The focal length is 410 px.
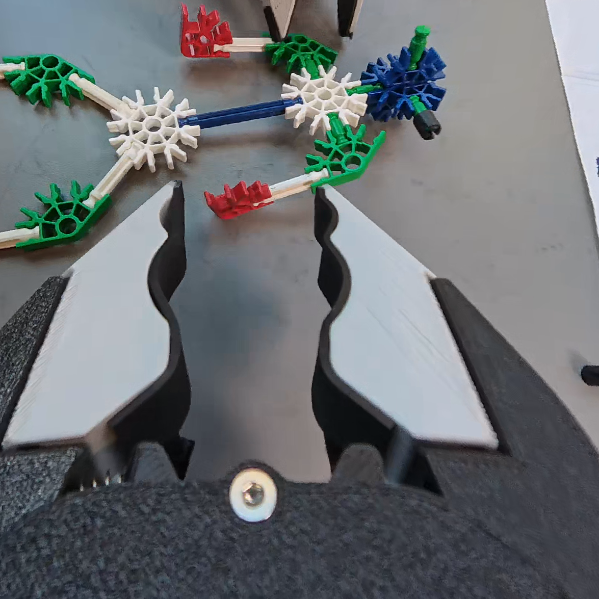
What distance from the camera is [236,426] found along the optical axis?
16.2 centimetres

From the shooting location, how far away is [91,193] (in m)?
0.148

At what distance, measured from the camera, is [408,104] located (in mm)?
174

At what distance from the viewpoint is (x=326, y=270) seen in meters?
0.108

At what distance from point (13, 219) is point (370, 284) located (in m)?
0.140

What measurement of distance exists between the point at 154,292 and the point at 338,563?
5.8cm

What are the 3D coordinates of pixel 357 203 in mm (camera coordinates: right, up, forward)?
(26, 46, 188)

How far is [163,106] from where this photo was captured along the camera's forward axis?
158 mm

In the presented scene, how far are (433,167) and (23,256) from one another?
18.7cm

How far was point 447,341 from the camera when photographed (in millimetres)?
84

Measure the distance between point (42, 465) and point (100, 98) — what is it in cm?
15.1

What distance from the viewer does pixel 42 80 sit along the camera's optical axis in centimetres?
14.7

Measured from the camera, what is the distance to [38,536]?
0.050 metres

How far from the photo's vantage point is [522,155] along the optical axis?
8.56 inches

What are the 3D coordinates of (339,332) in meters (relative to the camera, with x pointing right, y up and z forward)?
(0.007, -0.005, 0.083)

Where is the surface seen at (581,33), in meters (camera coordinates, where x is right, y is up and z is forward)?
(0.168, 0.162, 0.243)
